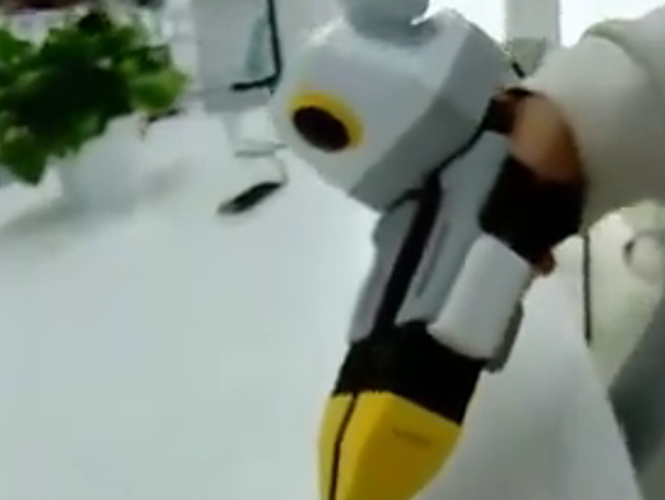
- So how far away from us is the spot at column 641, row 96 in this picture?
A) 7 inches
B) 14 inches
- A)
- Depth check: is the spot at column 18, row 20 in front of the spot at column 118, row 140 from the camera's point of view?
A) No
B) Yes
- A)
- What's farther from the viewpoint: the spot at column 529, row 310 or the spot at column 52, row 162?
A) the spot at column 52, row 162
B) the spot at column 529, row 310
- A)
- Is the spot at column 605, row 298 set back farther from the camera than the spot at column 610, row 179?
A) No
B) Yes
- B)
- What is the distance between the spot at column 18, row 20 and the spot at column 641, row 96, measured point to point?
A) 122 inches
B) 66 inches
C) 36 inches
D) 226 inches
- A)
